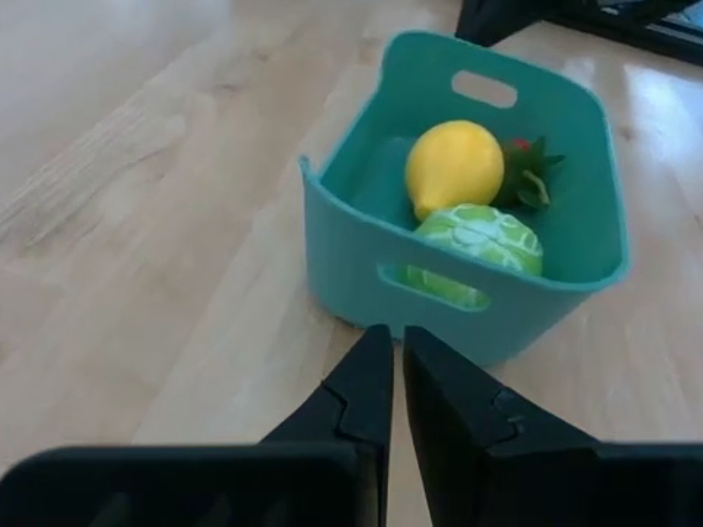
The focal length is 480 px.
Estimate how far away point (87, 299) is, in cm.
16.3
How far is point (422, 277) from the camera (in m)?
0.154
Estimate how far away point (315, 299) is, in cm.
18.2
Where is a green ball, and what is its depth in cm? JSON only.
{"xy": [473, 229], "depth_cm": 16.2}
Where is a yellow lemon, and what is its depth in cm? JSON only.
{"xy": [457, 158], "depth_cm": 20.0}
